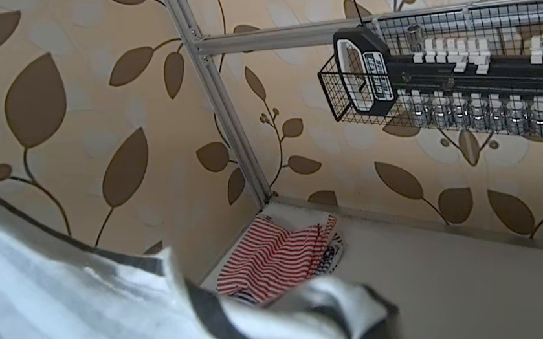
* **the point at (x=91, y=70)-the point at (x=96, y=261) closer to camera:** point at (x=96, y=261)
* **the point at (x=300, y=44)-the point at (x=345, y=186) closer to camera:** point at (x=300, y=44)
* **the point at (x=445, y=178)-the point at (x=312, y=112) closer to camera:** point at (x=445, y=178)
